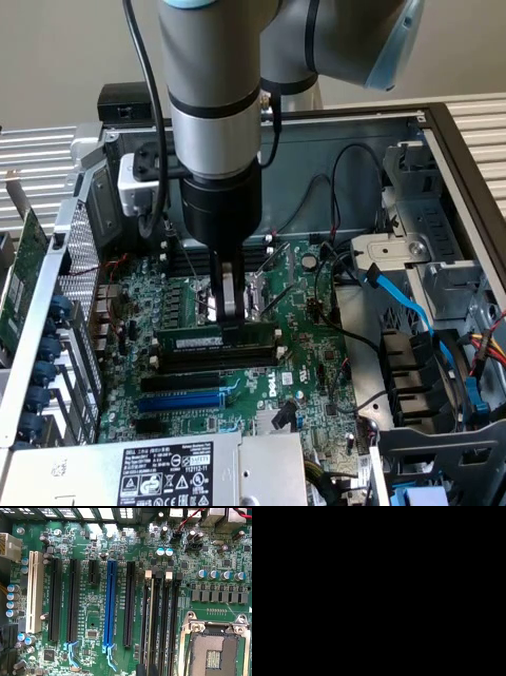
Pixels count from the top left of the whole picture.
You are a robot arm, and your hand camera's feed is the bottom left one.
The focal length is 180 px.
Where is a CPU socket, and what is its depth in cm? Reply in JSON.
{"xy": [213, 656], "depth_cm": 19.5}
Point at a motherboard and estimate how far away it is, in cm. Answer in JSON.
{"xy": [92, 623], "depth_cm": 19.9}
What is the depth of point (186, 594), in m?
0.196
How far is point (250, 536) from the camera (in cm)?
19.3
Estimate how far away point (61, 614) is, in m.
0.199
